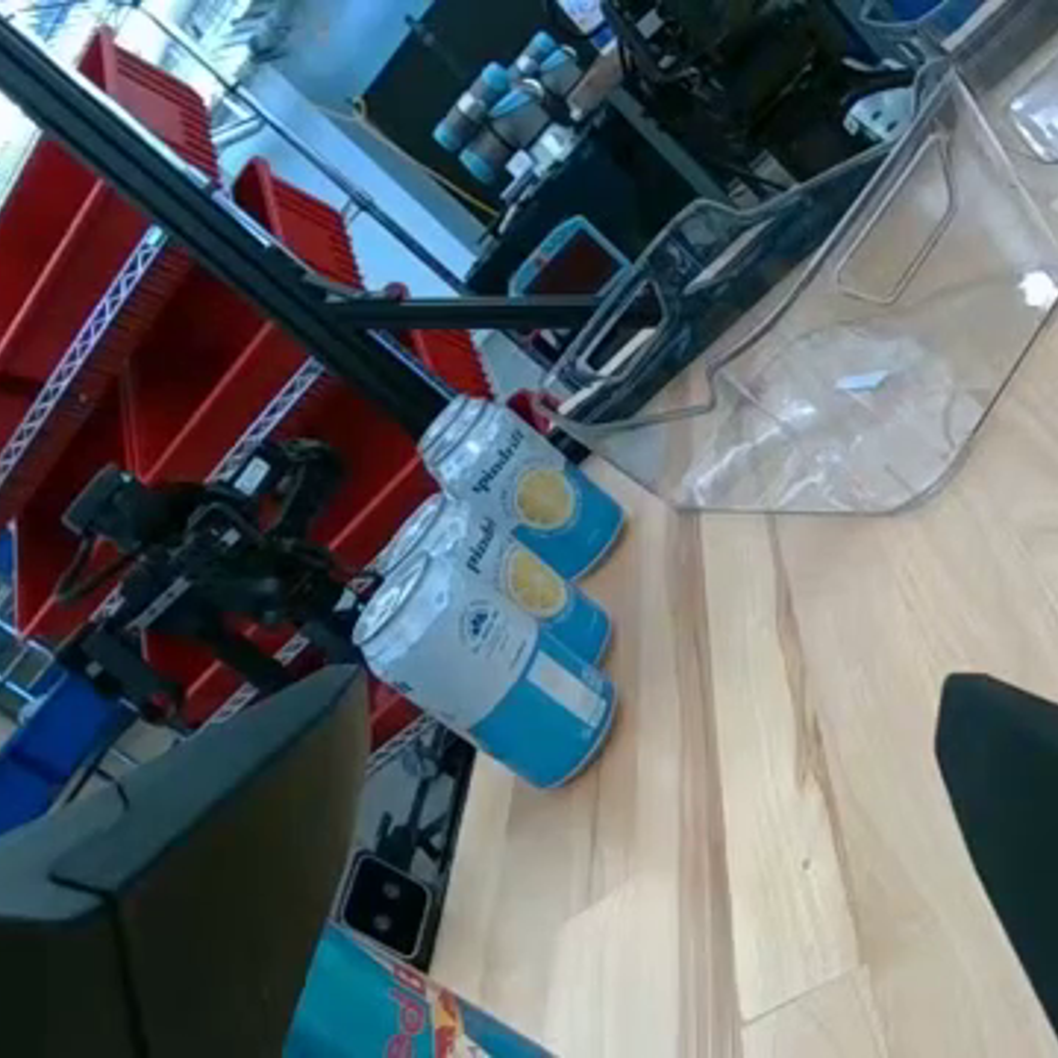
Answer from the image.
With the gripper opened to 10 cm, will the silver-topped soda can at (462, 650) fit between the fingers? Yes.
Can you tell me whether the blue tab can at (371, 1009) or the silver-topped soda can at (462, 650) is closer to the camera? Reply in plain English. From the camera's viewpoint, the closer of the blue tab can at (371, 1009) and the silver-topped soda can at (462, 650) is the blue tab can.
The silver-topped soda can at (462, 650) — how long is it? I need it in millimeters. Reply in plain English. The real-world length of the silver-topped soda can at (462, 650) comes to approximately 129 mm.
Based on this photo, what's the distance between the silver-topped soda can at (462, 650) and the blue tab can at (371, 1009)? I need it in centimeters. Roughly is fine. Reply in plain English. The actual distance between the silver-topped soda can at (462, 650) and the blue tab can at (371, 1009) is close to 20 cm.
